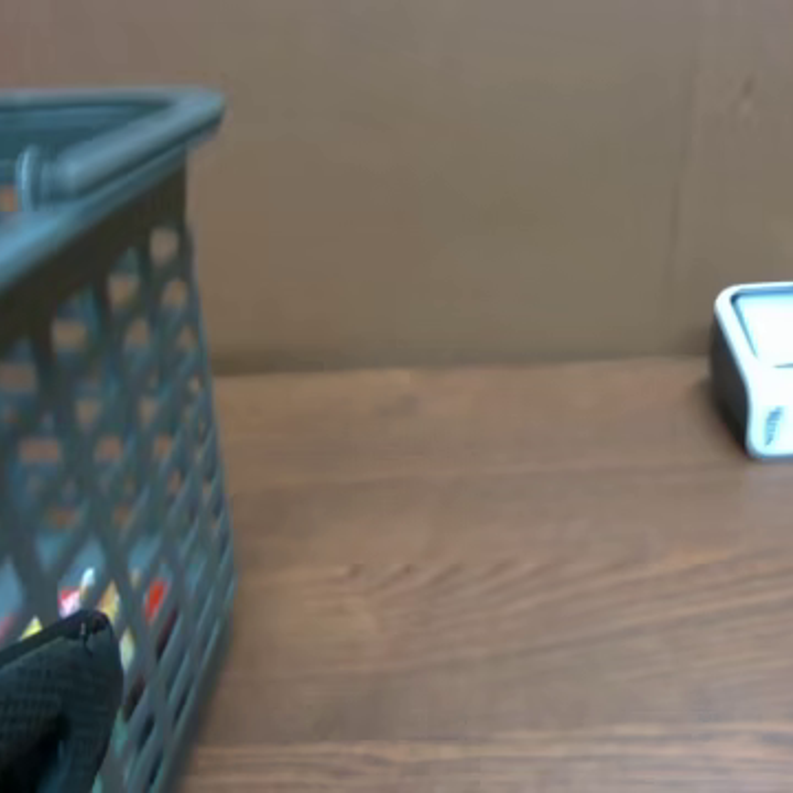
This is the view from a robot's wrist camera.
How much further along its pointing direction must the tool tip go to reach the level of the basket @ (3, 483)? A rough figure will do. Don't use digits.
Eight centimetres

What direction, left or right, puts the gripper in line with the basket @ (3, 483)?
Left

